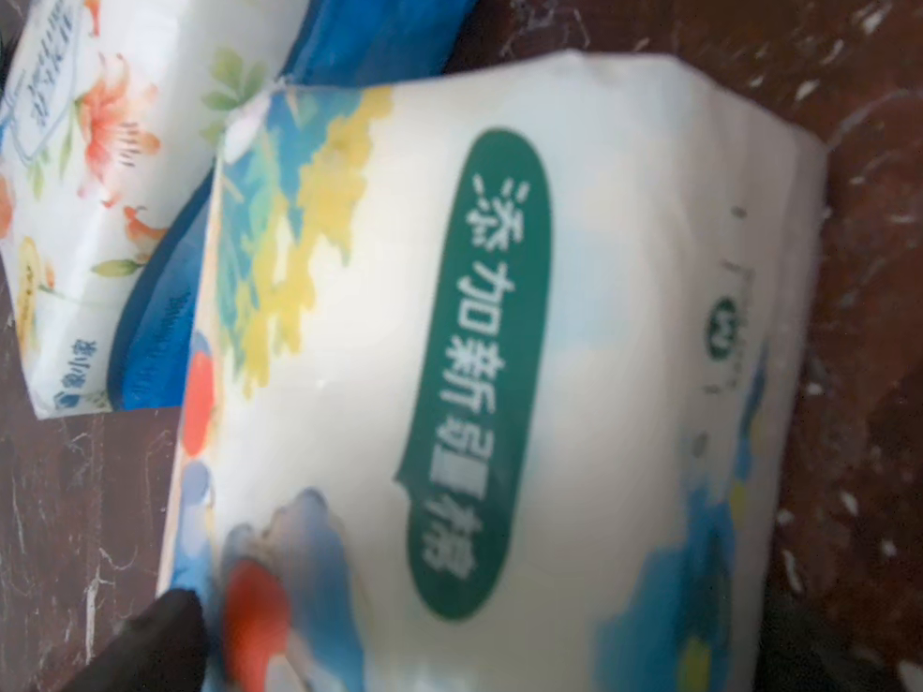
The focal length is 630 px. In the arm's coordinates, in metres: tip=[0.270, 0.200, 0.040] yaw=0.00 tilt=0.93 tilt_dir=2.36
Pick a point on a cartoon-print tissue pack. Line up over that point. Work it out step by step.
Cartoon-print tissue pack: at (510, 270)
Spot straight below the gripper: (478, 616)
Offset right in the picture ≈ 0.022 m
Offset up in the picture ≈ 0.045 m
Picture right, in the arm's axes = (cos(yaw), sin(yaw)) = (cos(0.00), sin(0.00)) = (1.000, 0.000)
Picture up, in the arm's axes = (-sin(yaw), cos(yaw)) = (0.000, 1.000)
Move = offset right · picture right + offset up · picture up = 0.022 · (1.000, 0.000) + 0.045 · (0.000, 1.000) = (0.022, 0.045) m
Target = tip + move = (0.270, 0.200) + (0.022, 0.045) = (0.292, 0.245) m
Length of the move = √(0.022² + 0.045²) = 0.050 m
Lined up already (within 0.02 m)? 0.050 ≥ 0.02, so no
